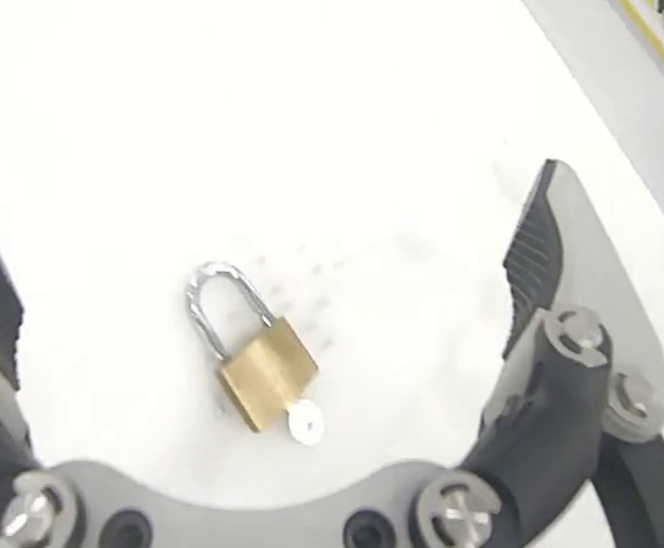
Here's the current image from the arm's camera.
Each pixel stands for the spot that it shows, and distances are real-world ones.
The estimated distance from the spot at pixel <479, 389> to the spot at pixel <49, 221> is 269 mm.
Comparing the spot at pixel <479, 389> with the spot at pixel <641, 502>, the object at greater depth is the spot at pixel <479, 389>.
The spot at pixel <550, 437> is at a depth of 82 mm.
Measured in 3D, the distance from the spot at pixel <641, 502> to the spot at pixel <315, 309> is 243 mm.
The spot at pixel <315, 309> has a depth from the camera of 326 mm.
A straight line from the spot at pixel <550, 437> to the spot at pixel <311, 351> would be 240 mm long.
